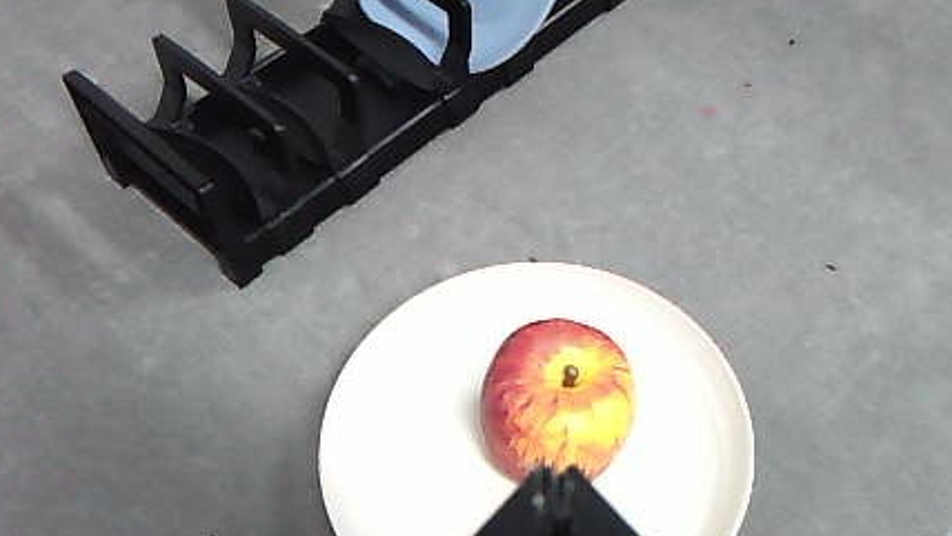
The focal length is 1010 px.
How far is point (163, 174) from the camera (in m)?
0.54
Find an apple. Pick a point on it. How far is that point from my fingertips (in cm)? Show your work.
Where the fingertips would meet: at (554, 502), depth ≈ 13.3 cm
Apple: at (554, 396), depth ≈ 47.1 cm
Forward = object depth - fingertip depth = 47.1 - 13.3 = 33.8 cm
Right of the fingertips ≈ 0.0 cm
Down from the fingertips ≈ 1.9 cm
Straight-line distance = sqrt(forward^2 + right^2 + down^2) = sqrt(33.8^2 + 0.0^2 + 1.9^2) = 33.9 cm
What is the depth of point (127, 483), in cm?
48.4
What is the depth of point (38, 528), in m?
0.47
